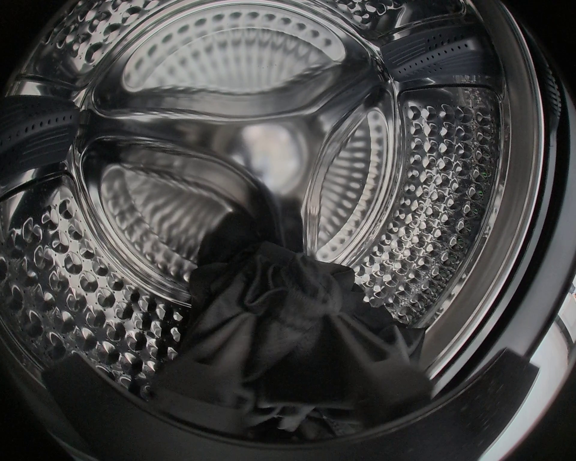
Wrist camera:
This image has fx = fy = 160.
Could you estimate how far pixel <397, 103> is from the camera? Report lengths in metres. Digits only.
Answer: 0.190
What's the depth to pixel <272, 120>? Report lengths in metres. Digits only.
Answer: 0.128
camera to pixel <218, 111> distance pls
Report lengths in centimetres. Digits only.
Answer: 11.3
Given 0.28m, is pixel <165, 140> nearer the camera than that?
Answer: yes
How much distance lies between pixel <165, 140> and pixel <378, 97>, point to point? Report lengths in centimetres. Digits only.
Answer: 29.3
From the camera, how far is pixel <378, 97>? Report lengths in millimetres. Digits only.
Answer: 176
